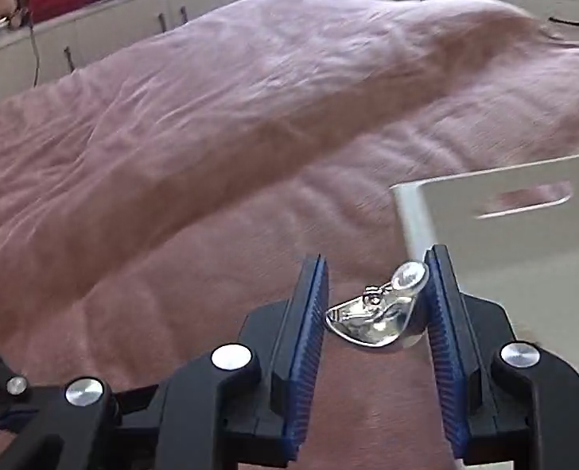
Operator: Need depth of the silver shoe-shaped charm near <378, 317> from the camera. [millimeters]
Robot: Roughly 117 mm.
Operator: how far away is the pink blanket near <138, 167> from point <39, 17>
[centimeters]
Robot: Roughly 129.6 cm.
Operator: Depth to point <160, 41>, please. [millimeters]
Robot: Roughly 1064 mm.
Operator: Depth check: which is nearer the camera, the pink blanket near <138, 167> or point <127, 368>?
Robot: Point <127, 368>.
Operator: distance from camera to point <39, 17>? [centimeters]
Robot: Roughly 139.6 cm.
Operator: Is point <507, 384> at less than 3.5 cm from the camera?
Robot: Nope.
